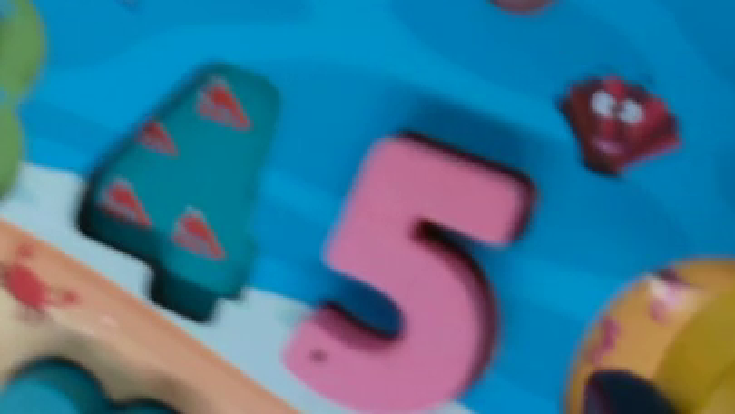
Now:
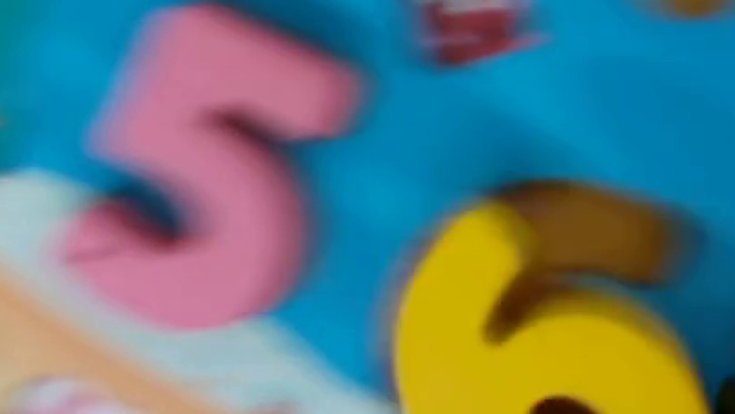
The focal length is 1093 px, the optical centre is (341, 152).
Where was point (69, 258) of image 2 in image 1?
[293, 365]
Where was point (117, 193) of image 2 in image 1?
[329, 303]
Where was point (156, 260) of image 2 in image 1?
[367, 359]
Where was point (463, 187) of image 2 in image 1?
[626, 274]
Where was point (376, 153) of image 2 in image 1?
[546, 251]
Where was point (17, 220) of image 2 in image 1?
[249, 332]
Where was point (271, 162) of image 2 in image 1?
[457, 267]
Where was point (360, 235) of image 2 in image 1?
[539, 322]
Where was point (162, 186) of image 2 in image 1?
[366, 294]
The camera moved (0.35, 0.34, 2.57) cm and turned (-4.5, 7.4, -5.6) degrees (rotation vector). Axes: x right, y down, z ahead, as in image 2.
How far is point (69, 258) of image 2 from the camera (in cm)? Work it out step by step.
In image 1: (293, 365)
Lens distortion: small
With the camera's turn undone = (293, 365) rotated by (4.5, -7.4, 5.6) degrees = (135, 267)
Disparity in x = 135 − 69 = 66 px
Pixels from centre = 135 − 341 = -206 px
Depth = (focal length × move right − pixels from centre × move ahead) / disparity = (1093 × 0.35 − (-206) × 2.57) / 66 = (382.55 − (-529.42)) / 66 = 911.97 / 66 = 13.8 cm
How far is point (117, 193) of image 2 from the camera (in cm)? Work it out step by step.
In image 1: (329, 303)
Lens distortion: small
With the camera's turn undone = (329, 303) rotated by (4.5, -7.4, 5.6) degrees = (177, 209)
Disparity in x = 177 − 117 = 60 px
Pixels from centre = 177 − 341 = -164 px
Depth = (focal length × move right − pixels from centre × move ahead) / disparity = (1093 × 0.35 − (-164) × 2.57) / 60 = (382.55 − (-421.48)) / 60 = 804.03 / 60 = 13.4 cm
